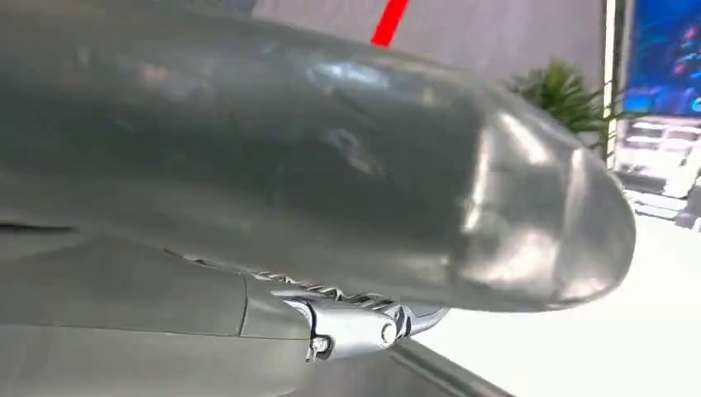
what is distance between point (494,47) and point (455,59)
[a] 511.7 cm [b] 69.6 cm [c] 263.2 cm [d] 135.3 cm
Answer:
[b] 69.6 cm
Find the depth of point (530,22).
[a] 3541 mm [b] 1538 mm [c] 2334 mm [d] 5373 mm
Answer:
[a] 3541 mm
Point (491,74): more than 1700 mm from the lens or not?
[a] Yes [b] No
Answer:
[a] Yes
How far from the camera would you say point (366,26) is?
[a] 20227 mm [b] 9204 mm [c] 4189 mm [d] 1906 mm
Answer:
[d] 1906 mm
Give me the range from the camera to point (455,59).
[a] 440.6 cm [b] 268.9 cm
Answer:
[b] 268.9 cm
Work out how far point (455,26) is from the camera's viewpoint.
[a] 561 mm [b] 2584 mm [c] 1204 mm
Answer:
[b] 2584 mm
